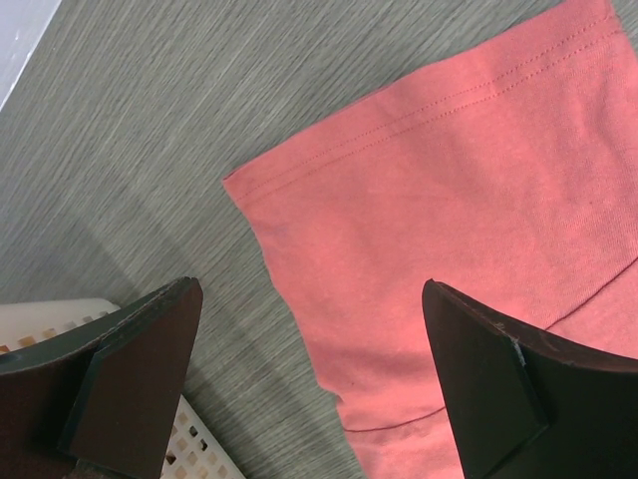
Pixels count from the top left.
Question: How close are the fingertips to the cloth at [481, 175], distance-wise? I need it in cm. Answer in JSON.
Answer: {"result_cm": 9.9}

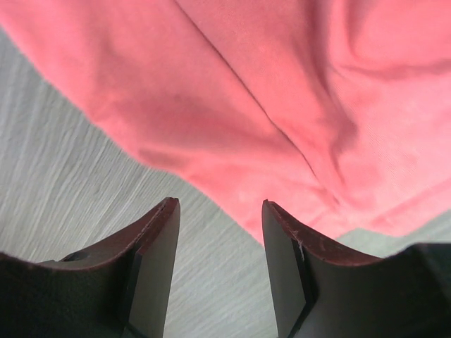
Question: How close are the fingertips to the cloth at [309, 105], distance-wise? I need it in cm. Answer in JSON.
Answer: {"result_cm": 7.5}

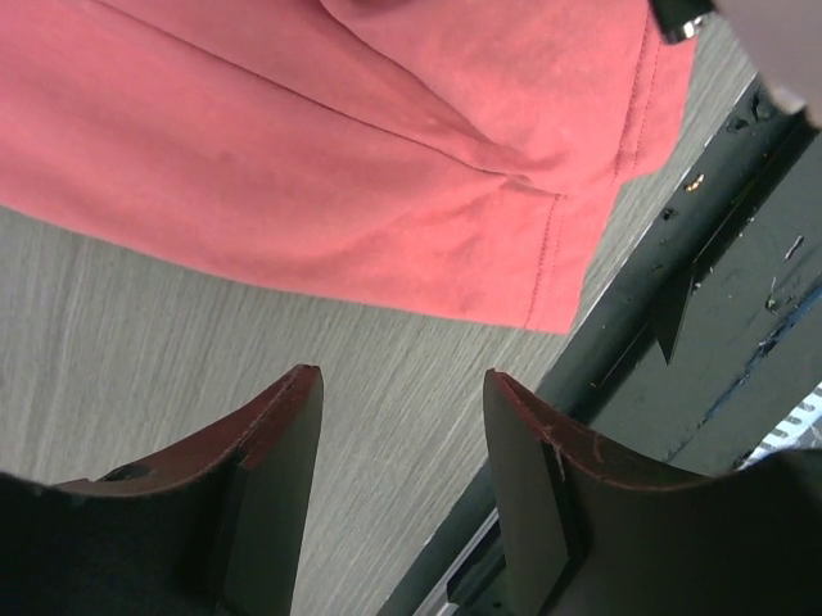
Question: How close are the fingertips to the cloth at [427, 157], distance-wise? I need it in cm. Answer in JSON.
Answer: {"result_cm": 9.1}

